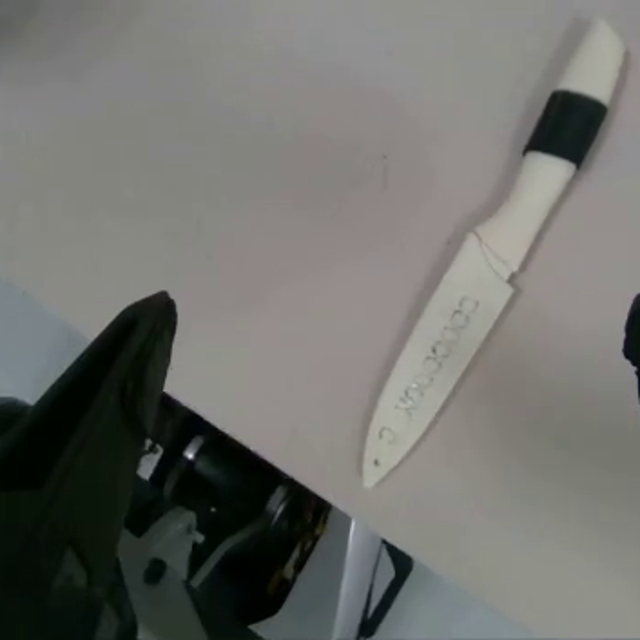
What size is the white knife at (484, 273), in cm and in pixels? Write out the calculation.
Physical span ≈ 18.9 cm
Edge pixels: (364, 480), (620, 40)
Span in pixels = √((620 − 364)² + (480 − 40)²) = 509 px
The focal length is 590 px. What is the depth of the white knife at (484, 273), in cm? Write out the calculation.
Distance = focal length × physical span / span in pixels = 590 × 18.9 / 509 = 21.9 cm
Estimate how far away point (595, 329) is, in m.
0.221
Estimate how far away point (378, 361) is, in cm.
23.7
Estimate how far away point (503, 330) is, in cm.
22.7
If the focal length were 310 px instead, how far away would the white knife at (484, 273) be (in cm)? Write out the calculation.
Distance = focal length × physical span / span in pixels = 310 × 18.9 / 509 = 11.5 cm
